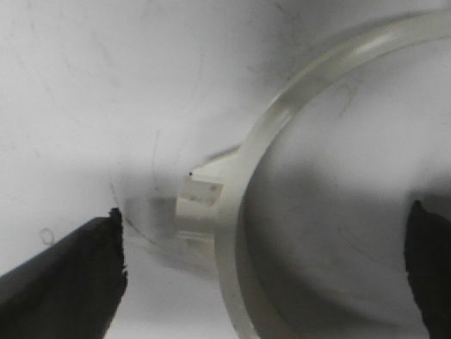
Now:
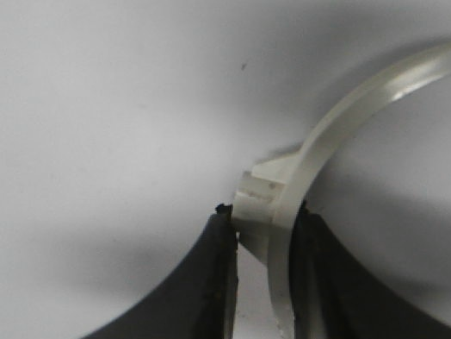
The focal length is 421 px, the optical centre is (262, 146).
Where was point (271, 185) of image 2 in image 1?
moved
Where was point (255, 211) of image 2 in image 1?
moved
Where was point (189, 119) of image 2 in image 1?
out of view
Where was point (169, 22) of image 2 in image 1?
out of view
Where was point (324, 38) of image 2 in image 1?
out of view
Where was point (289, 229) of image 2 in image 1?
moved
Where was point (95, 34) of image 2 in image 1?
out of view
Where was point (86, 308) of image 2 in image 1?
out of view
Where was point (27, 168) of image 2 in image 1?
out of view
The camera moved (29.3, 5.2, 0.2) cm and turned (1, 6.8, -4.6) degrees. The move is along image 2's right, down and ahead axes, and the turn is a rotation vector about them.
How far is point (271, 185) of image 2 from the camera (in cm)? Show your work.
Same point in image 1: it moved, so can't triangulate
Estimated depth ≈ 12.1 cm
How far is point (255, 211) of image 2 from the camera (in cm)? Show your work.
Same point in image 1: it moved, so can't triangulate
Estimated depth ≈ 12.0 cm
